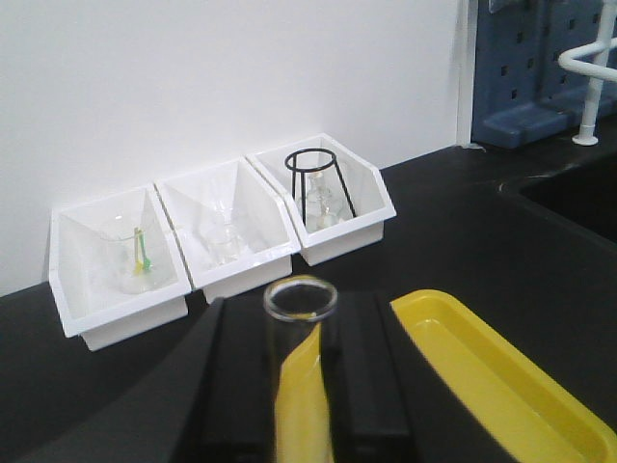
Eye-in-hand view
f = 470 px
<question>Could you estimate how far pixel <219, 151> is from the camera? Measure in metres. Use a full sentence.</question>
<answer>From where the picture was taken, pixel <219, 151> is about 0.802 meters away.</answer>
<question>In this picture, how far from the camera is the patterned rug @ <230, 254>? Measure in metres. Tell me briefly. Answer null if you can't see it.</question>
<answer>null</answer>
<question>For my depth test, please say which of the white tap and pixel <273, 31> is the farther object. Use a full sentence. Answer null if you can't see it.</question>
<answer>Between the white tap and pixel <273, 31>, the object deeper in the scene is the white tap.</answer>
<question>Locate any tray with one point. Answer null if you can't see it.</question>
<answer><501, 386></answer>
